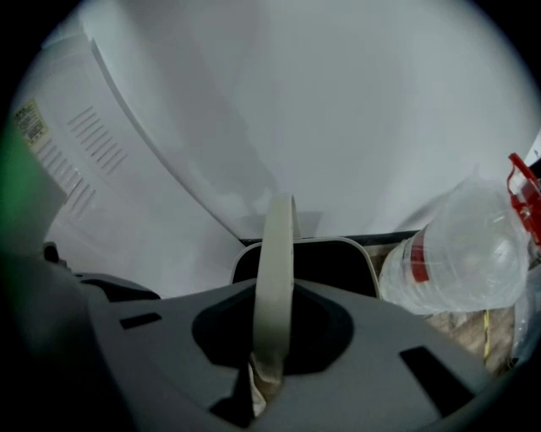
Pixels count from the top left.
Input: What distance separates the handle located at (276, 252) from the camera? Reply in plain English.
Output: The camera depth at the handle located at (276, 252) is 9.2 centimetres.
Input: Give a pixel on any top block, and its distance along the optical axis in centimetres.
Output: This photo doesn't show any top block.
